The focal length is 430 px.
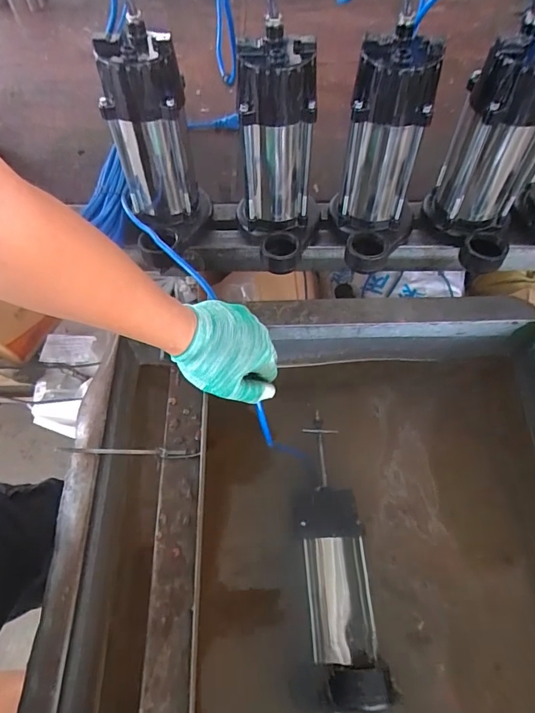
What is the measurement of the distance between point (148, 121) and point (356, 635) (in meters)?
0.62

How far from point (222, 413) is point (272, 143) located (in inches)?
14.65

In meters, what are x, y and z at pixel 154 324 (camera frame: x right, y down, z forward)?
(-0.100, -0.029, 0.382)

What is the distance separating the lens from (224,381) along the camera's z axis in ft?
1.47

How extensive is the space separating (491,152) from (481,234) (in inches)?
4.17

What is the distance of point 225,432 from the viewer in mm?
642

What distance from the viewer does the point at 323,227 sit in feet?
2.08

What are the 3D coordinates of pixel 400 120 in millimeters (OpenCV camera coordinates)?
(147, -262, 476)

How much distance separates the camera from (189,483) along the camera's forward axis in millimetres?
458

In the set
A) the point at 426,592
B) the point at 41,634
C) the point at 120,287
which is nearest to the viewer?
the point at 120,287

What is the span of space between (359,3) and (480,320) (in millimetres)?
915

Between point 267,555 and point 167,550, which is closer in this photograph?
point 167,550

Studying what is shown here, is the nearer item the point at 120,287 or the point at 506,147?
the point at 120,287

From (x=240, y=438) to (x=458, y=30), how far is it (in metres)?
0.94

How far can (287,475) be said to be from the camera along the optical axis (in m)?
0.62

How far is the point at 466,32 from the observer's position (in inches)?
35.07

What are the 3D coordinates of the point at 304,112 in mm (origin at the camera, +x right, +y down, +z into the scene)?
(41, -269, 474)

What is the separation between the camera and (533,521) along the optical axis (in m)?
0.57

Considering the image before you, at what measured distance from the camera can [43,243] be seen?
0.27 m

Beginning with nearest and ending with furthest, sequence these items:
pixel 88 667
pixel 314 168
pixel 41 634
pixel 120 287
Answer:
pixel 120 287 < pixel 41 634 < pixel 88 667 < pixel 314 168

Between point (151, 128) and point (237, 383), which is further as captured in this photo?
point (151, 128)

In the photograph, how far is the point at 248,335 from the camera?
46.3 centimetres

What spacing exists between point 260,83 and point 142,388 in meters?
0.43
